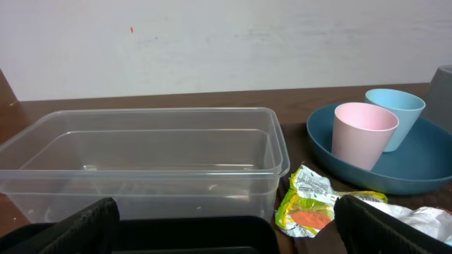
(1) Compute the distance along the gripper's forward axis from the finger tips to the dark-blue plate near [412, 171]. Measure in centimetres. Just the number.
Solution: 19.4
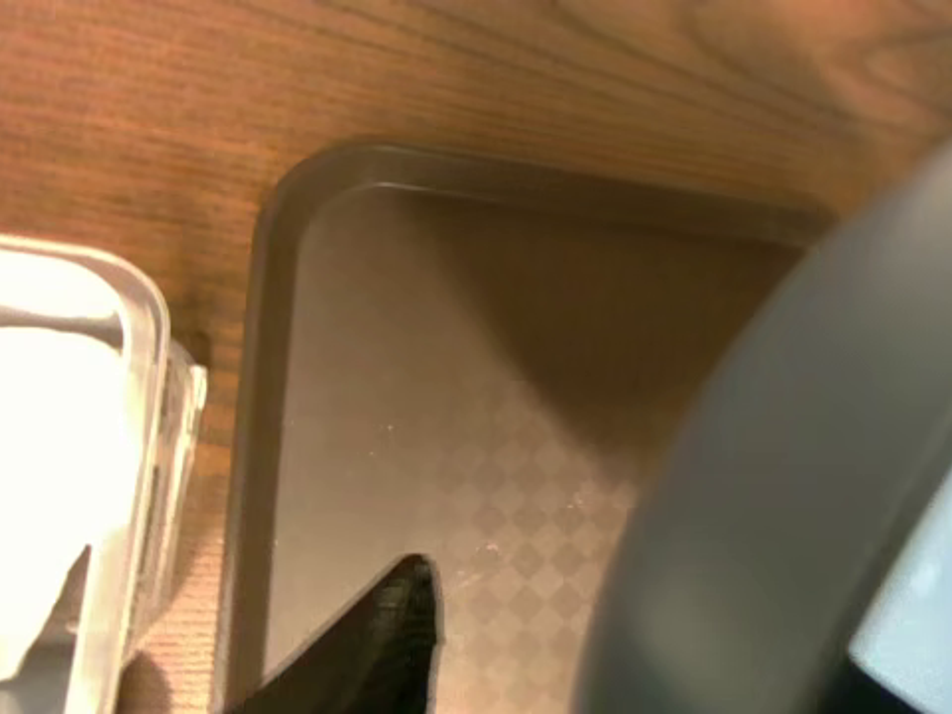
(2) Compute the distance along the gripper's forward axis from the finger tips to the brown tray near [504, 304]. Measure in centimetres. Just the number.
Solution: 19.2
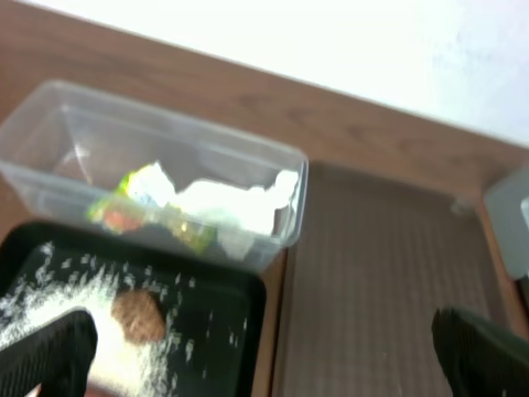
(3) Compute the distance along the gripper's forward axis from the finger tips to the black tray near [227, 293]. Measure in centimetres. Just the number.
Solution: 24.8
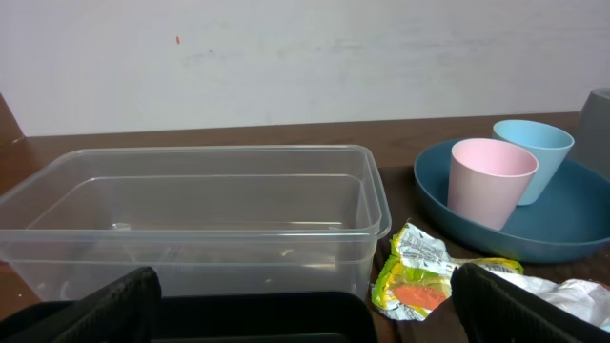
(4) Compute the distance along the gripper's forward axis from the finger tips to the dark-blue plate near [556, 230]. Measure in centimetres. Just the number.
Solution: 19.7
